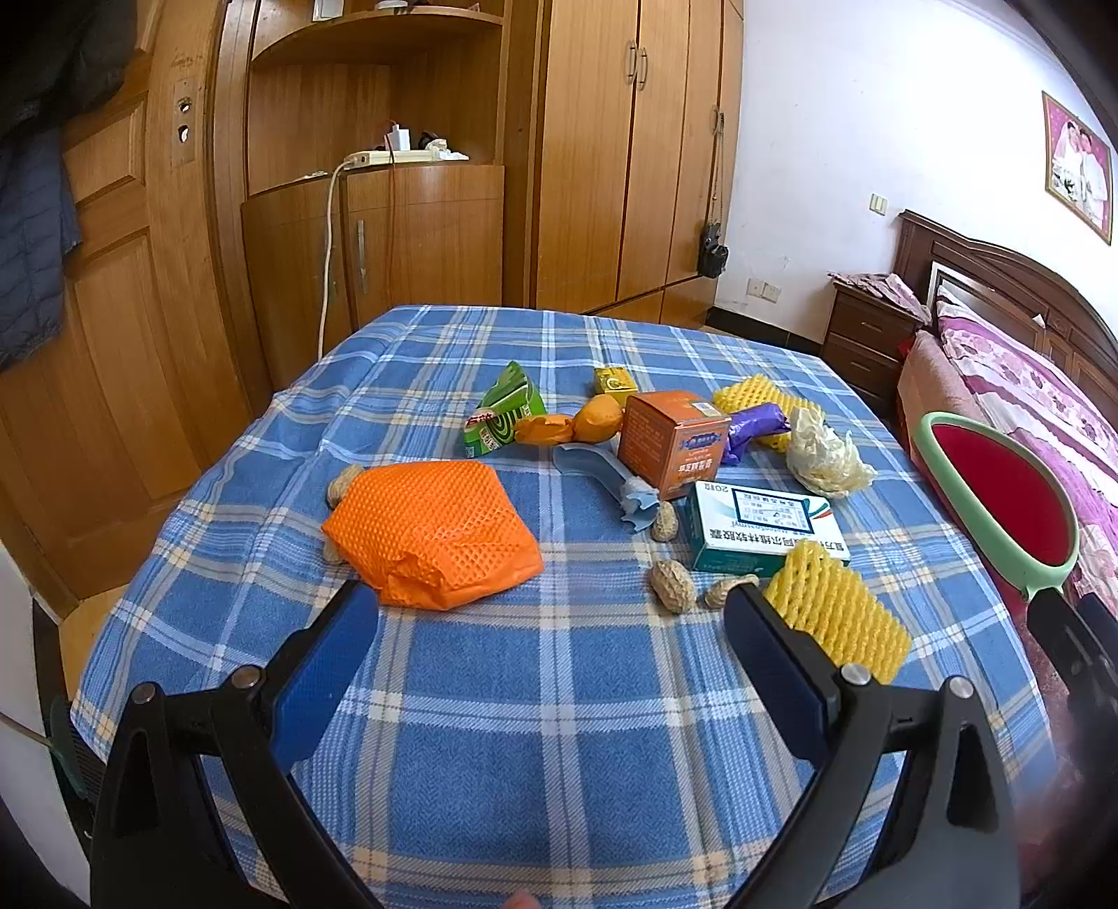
Input: What's the z-distance of the orange carton at (673, 433) from the camera?
A) 302mm B) 209mm
Output: B
Input: Between the blue plaid cloth at (576, 743) and the small yellow box at (611, 380), what's closest to the camera?
A) the blue plaid cloth B) the small yellow box
Output: A
Input: Of the two, the green wrapper at (514, 399) and the nightstand at (867, 329), which one is farther back?
A) the nightstand B) the green wrapper
Output: A
Input: Range to the purple wrapper at (766, 418)?
A) 70mm B) 547mm C) 276mm D) 139mm
Output: C
Input: How far is the green wrapper at (514, 399) located from the orange carton at (673, 433)?
A) 43mm B) 184mm C) 89mm D) 21mm
Output: C
Input: The orange carton at (673, 433) width?
A) 59mm B) 123mm
Output: A
